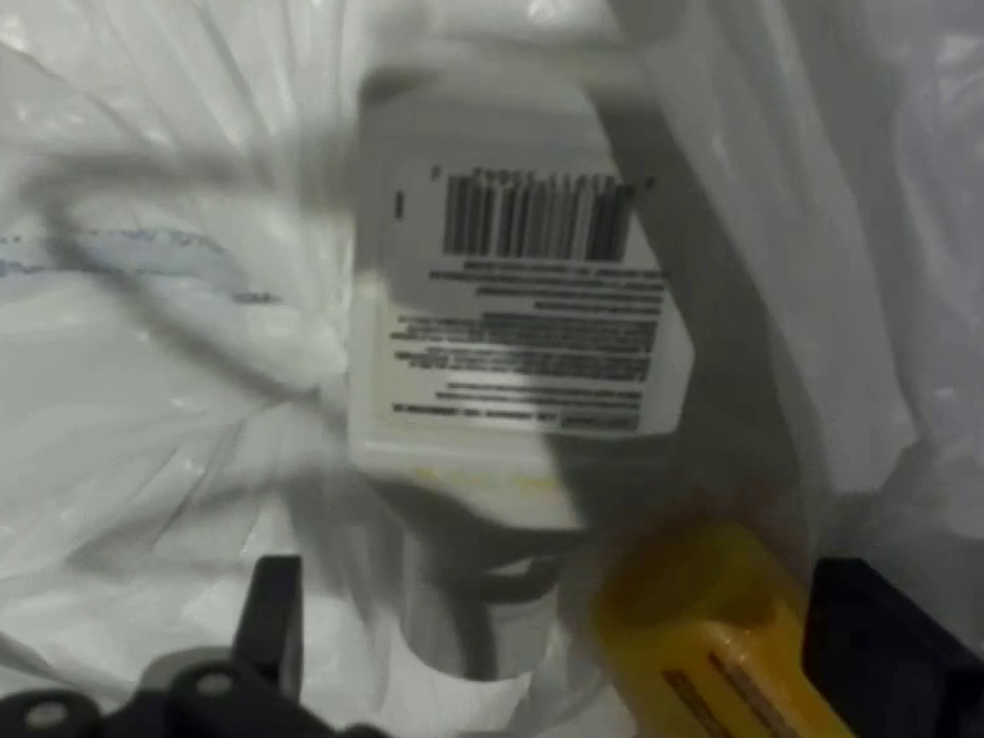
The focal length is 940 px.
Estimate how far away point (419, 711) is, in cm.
23.4
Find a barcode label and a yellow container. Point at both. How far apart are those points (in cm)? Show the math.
Barcode label: at (557, 220), depth ≈ 13.7 cm
Yellow container: at (700, 604), depth ≈ 17.8 cm
Difference across the image ≈ 7.1 cm
Depth difference = 17.8 - 13.7 = 4.1 cm
Straight-line distance = √(difference across the image² + depth difference²) = √(7.1² + 4.1²) = 8.2 cm
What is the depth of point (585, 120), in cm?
12.9
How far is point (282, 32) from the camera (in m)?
0.157
